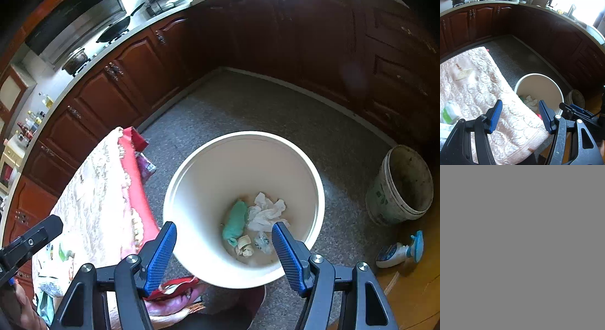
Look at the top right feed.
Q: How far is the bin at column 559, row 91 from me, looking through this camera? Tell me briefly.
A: Around 40.4 cm.
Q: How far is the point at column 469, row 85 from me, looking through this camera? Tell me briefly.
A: Around 21.0 cm.
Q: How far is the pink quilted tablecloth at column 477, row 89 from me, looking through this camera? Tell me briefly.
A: Around 21.1 cm.
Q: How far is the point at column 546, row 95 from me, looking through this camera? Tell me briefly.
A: Around 50.1 cm.
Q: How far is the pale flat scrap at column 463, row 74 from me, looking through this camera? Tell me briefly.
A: Around 22.1 cm.
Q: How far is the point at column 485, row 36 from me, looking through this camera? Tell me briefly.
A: Around 108.8 cm.
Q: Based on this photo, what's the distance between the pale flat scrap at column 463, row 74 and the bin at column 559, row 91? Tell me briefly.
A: Close to 46.5 cm.
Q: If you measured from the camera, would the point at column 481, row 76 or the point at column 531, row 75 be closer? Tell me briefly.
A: Looks like the point at column 481, row 76.
